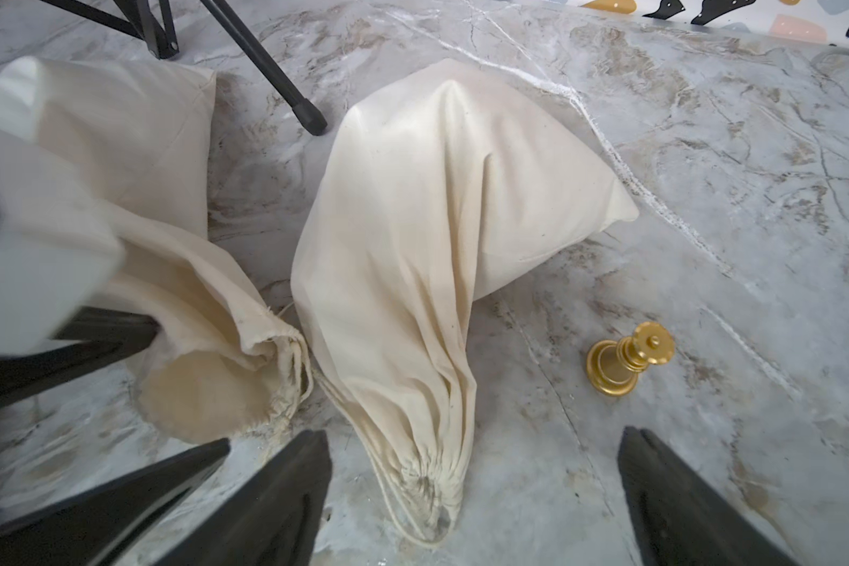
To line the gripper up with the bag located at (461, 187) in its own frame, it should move 0.9 cm left and 3.4 cm up.
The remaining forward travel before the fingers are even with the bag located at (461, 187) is 10.1 cm.
